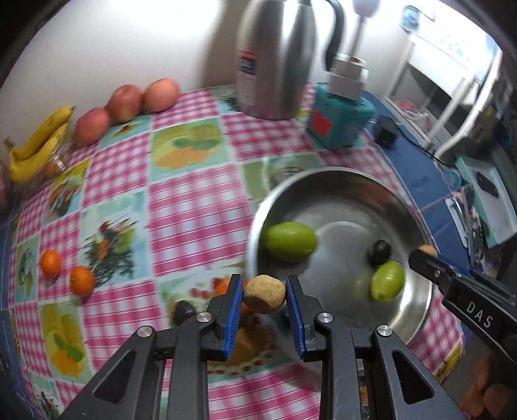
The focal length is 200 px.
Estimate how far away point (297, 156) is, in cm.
27.0
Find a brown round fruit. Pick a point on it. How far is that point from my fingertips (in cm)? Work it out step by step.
Where the fingertips would meet: at (261, 279), depth ≈ 13.1 cm
Brown round fruit: at (264, 293), depth ≈ 11.1 cm
Forward = object depth − fingertip depth = 11.1 − 13.1 = -2.0 cm
Right of the fingertips ≈ 0.2 cm
Down from the fingertips ≈ 0.4 cm
Distance = √(forward² + right² + down²) = √((-2.0)² + 0.2² + 0.4²) = 2.0 cm
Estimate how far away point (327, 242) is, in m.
0.22
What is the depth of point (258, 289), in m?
0.11
